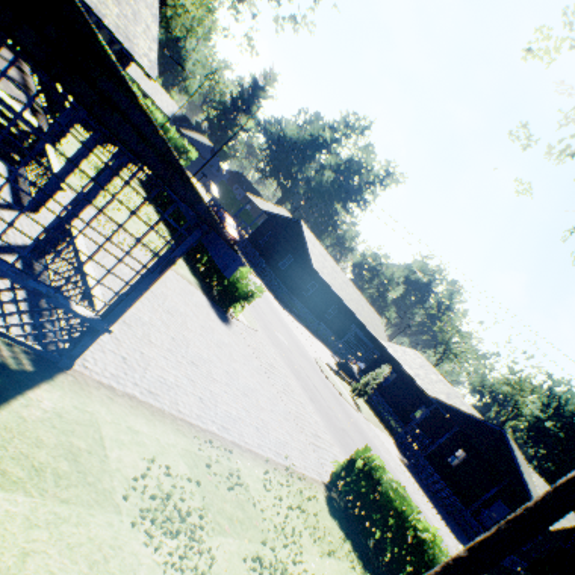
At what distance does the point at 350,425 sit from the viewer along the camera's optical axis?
2632 cm

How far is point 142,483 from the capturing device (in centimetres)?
730

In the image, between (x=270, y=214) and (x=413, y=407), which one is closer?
(x=413, y=407)

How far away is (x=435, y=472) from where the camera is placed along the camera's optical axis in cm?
3326

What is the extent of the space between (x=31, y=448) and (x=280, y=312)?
110 ft

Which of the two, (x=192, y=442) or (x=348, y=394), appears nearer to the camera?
(x=192, y=442)

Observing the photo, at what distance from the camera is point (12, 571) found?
14.7 ft

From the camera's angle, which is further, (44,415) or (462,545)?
(462,545)

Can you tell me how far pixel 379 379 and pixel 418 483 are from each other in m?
8.26

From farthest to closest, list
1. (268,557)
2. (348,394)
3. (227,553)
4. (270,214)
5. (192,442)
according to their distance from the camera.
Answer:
1. (270,214)
2. (348,394)
3. (192,442)
4. (268,557)
5. (227,553)

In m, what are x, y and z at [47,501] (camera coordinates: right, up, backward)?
(-2.91, -2.61, -5.53)

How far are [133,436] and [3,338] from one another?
259 cm

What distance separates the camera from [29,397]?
268 inches

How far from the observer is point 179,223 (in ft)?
90.1

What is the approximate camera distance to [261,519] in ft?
31.1

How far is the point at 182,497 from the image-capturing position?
7728 mm

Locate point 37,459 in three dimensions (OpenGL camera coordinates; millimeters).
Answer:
(-3224, -2236, -5954)

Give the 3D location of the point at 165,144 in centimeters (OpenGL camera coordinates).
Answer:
(-155, 175, -646)

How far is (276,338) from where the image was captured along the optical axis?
2830cm

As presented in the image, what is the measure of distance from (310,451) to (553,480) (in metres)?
46.1

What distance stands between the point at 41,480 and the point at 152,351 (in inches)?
239

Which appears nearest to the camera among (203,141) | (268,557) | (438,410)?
(268,557)

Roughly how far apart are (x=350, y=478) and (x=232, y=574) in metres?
7.81
